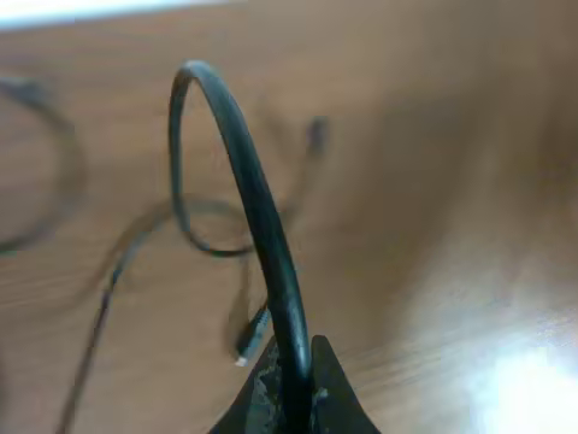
point (x=216, y=287) depth (from camera) (centimeters) ... 34.7
measured depth of point (x=417, y=336) (centimeters) ... 36.3
point (x=402, y=264) observed depth (centimeters) ... 37.2
distance point (x=543, y=164) to point (x=473, y=186) (centimeters) ... 9.1
point (x=499, y=99) / point (x=417, y=336) distance (centimeters) ... 26.9
measured depth of point (x=499, y=99) (centimeters) ... 41.4
depth of point (x=477, y=297) (centimeters) ... 37.7
